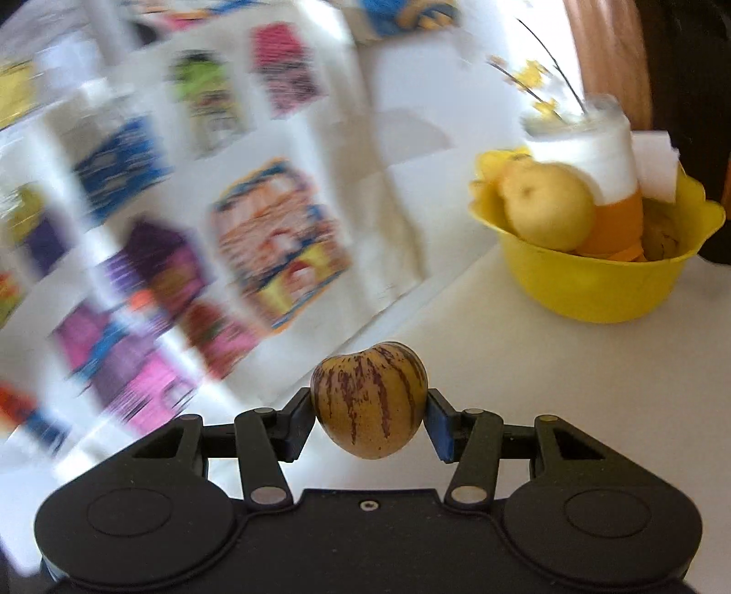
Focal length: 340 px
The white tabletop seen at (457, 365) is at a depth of 0.26 metres.
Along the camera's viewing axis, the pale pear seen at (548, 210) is 0.16 metres out.
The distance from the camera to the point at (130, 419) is 0.19 metres.
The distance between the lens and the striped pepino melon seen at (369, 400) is 0.11 metres.
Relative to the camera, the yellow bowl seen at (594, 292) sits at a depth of 0.19 metres.
